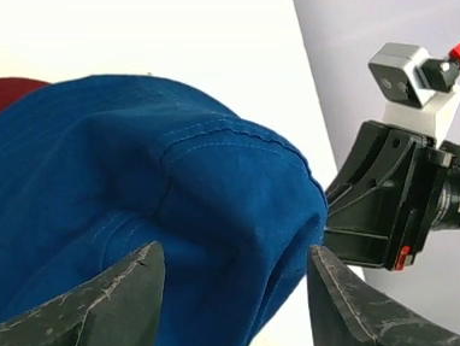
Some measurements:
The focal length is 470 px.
the hat located at (4, 182) distance from fingertips: 0.143 meters
